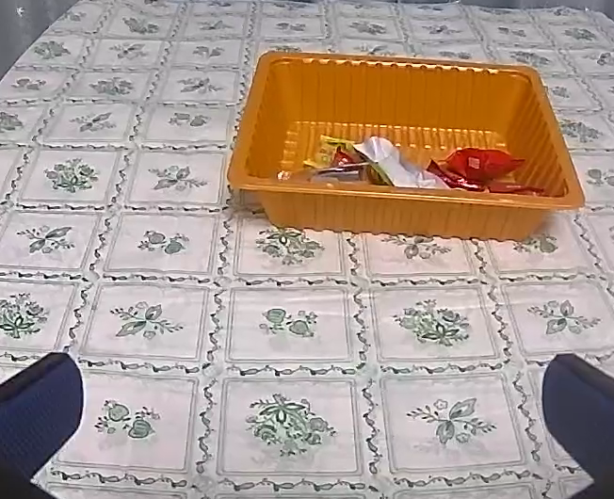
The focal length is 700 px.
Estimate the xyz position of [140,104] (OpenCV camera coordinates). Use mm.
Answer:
(-174, -149, 711)

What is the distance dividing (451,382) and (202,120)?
0.375m

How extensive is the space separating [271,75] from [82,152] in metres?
0.195

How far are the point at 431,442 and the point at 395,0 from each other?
748mm

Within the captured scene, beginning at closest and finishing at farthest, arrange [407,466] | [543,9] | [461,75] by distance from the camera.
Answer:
[407,466]
[461,75]
[543,9]

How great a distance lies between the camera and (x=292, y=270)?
21.02 inches

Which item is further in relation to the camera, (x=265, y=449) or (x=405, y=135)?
(x=405, y=135)

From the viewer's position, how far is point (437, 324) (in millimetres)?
492

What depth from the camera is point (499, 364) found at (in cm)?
46.3

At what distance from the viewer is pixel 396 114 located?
2.218ft

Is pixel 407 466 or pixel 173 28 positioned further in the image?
pixel 173 28

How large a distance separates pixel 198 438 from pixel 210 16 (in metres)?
0.655

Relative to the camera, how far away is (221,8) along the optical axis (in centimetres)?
93.3

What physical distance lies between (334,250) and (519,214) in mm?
148

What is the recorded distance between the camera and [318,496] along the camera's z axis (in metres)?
0.387

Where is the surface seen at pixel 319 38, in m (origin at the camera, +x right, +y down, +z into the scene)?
(0.016, -0.266, 0.860)

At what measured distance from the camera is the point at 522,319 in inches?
19.50

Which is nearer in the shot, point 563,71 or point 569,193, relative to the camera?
point 569,193

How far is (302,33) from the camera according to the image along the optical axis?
86.5 centimetres

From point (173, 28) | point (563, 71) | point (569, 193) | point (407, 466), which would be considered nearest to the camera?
point (407, 466)

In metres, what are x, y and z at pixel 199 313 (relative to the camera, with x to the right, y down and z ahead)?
(-0.077, 0.045, 0.496)

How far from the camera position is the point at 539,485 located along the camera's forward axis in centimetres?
38.9

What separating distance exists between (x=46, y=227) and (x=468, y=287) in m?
0.345
